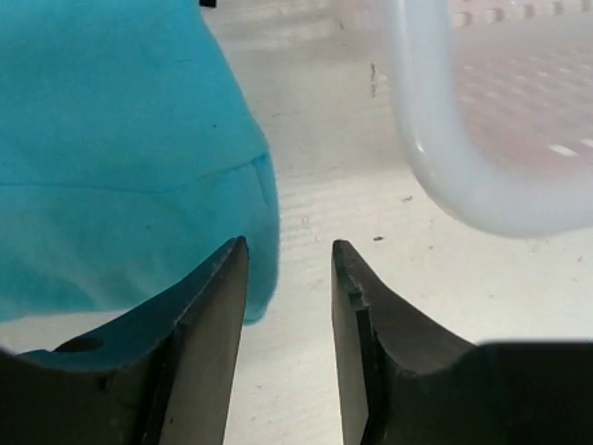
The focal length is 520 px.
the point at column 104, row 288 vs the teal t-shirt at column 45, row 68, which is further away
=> point at column 104, row 288
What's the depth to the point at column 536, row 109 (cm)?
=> 16
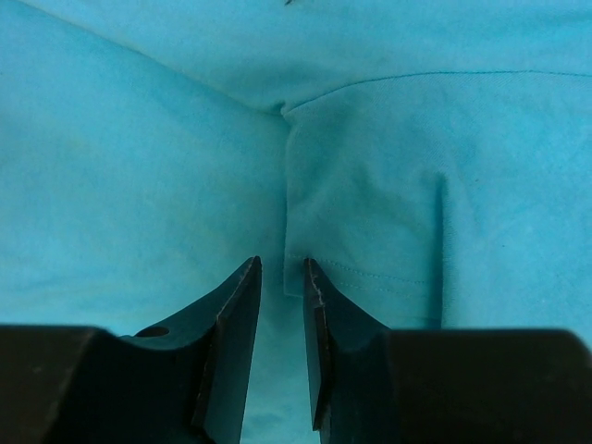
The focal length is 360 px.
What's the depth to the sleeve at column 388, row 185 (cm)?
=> 12
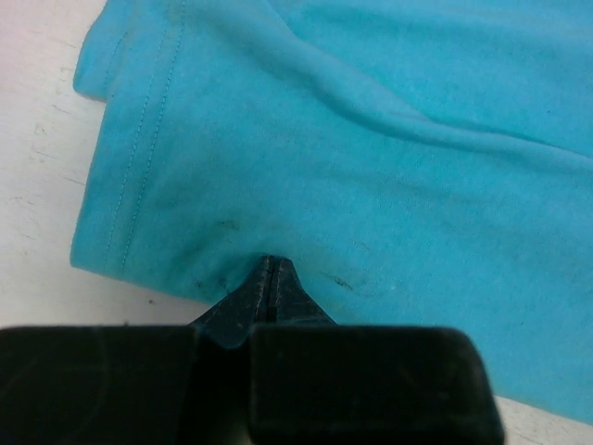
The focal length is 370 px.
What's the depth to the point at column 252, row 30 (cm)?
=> 14
